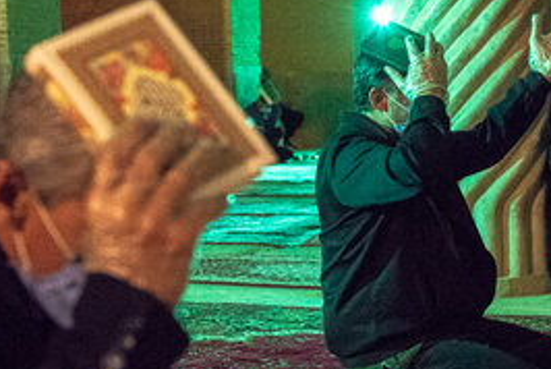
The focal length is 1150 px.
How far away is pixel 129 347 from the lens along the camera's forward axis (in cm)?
102

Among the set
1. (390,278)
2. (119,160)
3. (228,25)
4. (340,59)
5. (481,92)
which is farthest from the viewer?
(340,59)

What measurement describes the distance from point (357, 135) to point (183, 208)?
2237 mm

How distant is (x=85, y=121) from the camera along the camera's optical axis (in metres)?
1.04

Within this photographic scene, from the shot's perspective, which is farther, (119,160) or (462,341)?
(462,341)

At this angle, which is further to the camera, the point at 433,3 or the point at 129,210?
the point at 433,3

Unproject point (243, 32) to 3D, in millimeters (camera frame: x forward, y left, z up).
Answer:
(13908, 379, 1828)

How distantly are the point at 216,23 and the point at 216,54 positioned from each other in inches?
14.6

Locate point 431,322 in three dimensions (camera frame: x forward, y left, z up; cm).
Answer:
(326, -45, -39)

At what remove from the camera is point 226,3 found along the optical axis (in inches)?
535

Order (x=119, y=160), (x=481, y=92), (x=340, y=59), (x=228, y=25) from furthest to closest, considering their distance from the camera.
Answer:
1. (x=340, y=59)
2. (x=228, y=25)
3. (x=481, y=92)
4. (x=119, y=160)

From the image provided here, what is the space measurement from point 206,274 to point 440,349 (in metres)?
3.07

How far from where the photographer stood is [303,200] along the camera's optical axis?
990cm

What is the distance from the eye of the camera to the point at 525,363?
311cm

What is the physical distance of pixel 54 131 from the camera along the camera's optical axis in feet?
3.59

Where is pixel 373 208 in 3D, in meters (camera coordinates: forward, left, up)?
(3.18, -0.27, -0.07)

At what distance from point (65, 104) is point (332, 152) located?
7.16ft

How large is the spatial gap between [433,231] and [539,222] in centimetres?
228

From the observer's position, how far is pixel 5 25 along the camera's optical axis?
9.95 meters

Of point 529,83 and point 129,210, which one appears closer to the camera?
point 129,210

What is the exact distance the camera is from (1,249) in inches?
47.2

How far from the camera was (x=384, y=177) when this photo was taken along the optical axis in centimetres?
306

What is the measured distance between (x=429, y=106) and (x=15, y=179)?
207 cm
